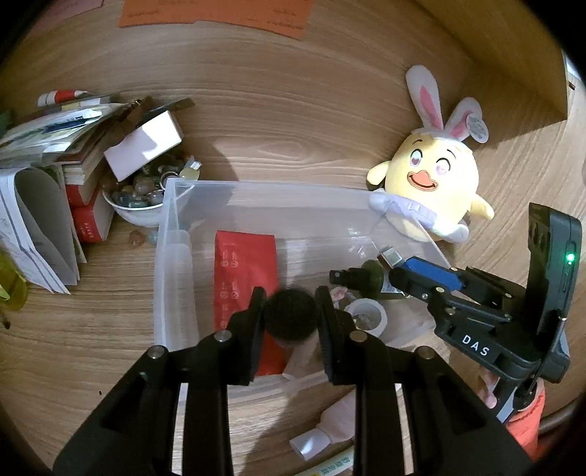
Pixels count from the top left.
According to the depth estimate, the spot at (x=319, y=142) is 306 mm from the camera.
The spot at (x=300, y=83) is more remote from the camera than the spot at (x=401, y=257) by 39 mm.
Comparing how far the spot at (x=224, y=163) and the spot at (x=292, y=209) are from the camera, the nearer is the spot at (x=292, y=209).
